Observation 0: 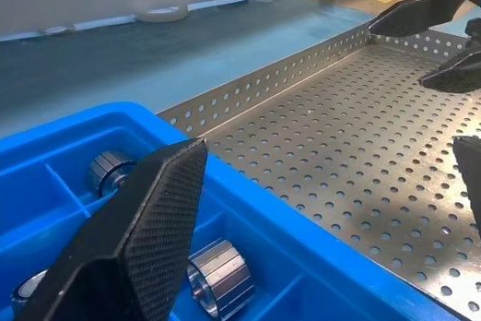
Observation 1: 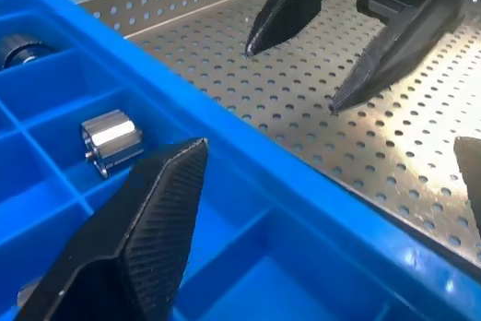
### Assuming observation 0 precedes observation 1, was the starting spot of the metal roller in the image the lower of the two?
yes

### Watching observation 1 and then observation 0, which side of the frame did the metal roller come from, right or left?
left

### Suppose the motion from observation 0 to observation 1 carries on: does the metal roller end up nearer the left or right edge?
left

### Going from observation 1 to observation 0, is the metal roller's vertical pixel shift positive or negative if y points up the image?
negative

